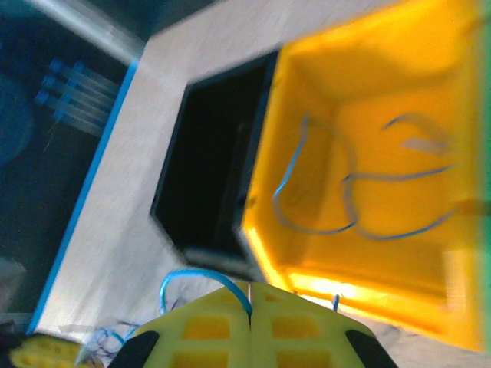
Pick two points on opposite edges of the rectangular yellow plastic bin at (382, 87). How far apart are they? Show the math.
Real size ~ 17.7 cm
Edges: (363, 17), (363, 314)
Size in pixels = 314 - 17 = 297 px
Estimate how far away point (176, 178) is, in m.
0.288
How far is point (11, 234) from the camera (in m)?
0.599
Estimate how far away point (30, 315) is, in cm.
63.5
